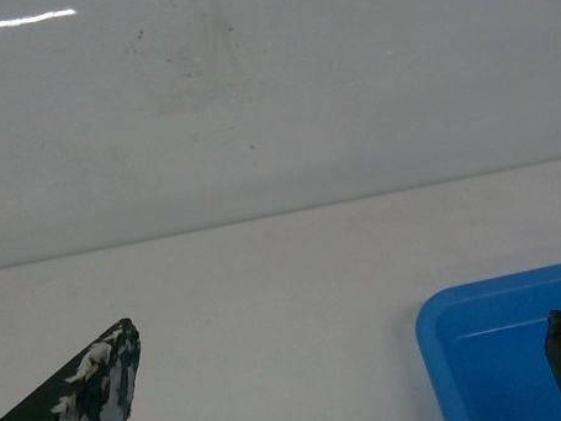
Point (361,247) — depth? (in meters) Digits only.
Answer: 0.436
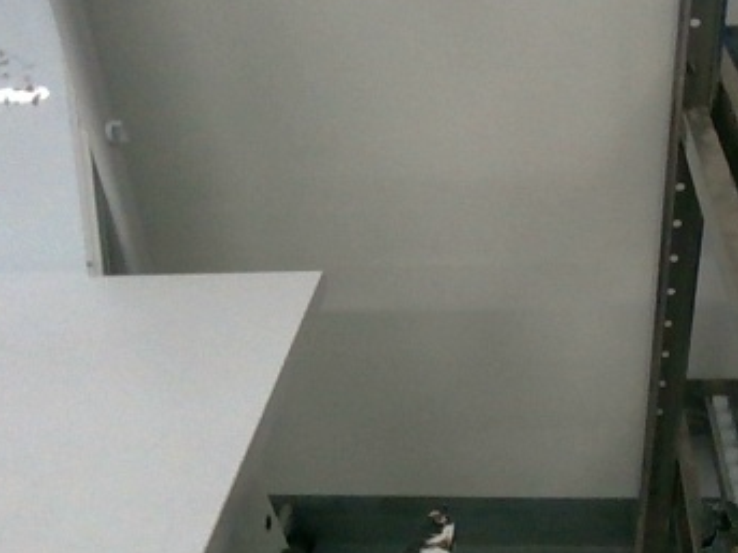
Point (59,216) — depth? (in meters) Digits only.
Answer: 1.005
